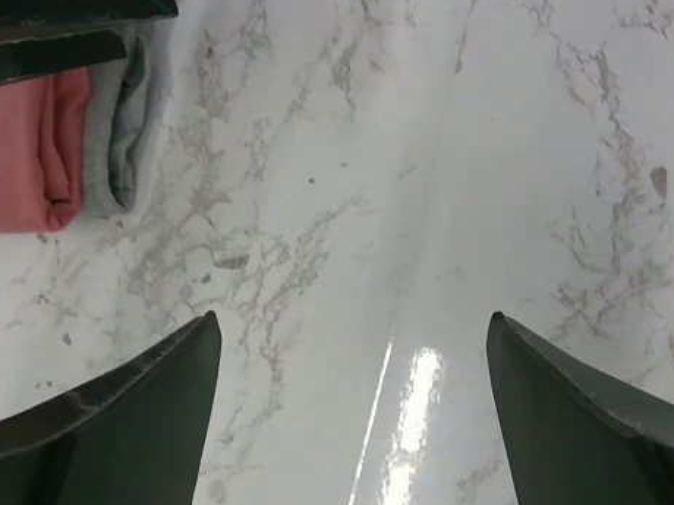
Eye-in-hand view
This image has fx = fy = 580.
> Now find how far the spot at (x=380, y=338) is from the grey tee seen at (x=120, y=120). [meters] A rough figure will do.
About 0.24 m.
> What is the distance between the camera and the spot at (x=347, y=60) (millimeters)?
About 349 mm.
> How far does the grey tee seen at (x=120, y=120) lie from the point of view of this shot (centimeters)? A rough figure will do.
About 40 cm.
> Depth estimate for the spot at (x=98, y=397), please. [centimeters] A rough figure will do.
About 10 cm.
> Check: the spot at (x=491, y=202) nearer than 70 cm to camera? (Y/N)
Y.
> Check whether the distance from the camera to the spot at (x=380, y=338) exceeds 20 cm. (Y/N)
Y.
